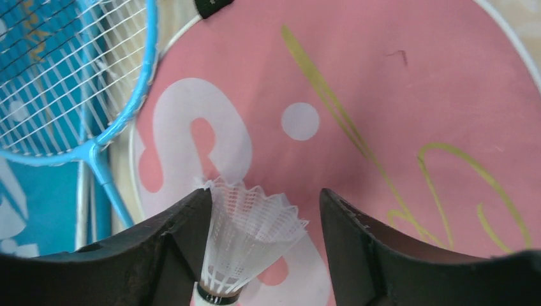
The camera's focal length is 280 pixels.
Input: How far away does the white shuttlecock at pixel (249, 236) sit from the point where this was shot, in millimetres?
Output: 149 mm
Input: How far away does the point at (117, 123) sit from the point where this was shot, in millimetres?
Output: 176 mm
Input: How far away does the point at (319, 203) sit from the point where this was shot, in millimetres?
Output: 152 mm
